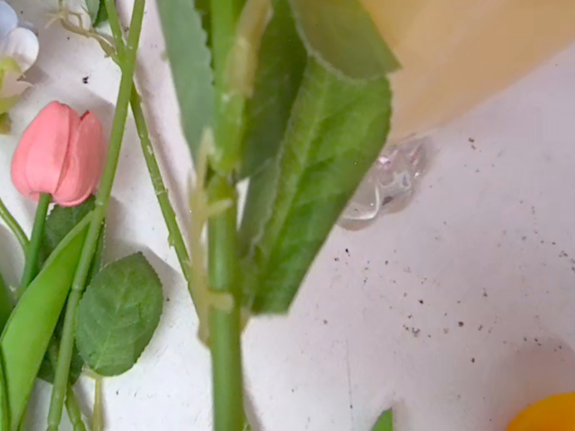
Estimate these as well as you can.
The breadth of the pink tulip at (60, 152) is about 4 cm.
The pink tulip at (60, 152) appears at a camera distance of 24 cm.
